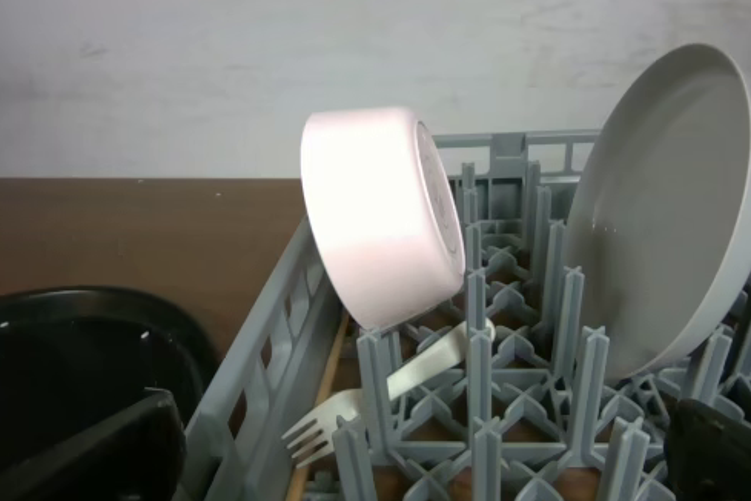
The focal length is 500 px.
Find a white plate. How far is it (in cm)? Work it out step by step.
Position in the image: (670, 212)
Edge pixels: (608, 378), (728, 57)
Span in the image = √((728 − 608)² + (378 − 57)²) = 343 px
True span ≈ 16.6 cm
Distance from the camera = focal length × true span ÷ span in the image = 500 × 16.6 ÷ 343 = 24.2 cm
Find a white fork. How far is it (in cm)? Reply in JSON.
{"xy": [444, 355], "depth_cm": 31.2}
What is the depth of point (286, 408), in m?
0.253
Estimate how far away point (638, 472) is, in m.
0.186
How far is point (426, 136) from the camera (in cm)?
25.5
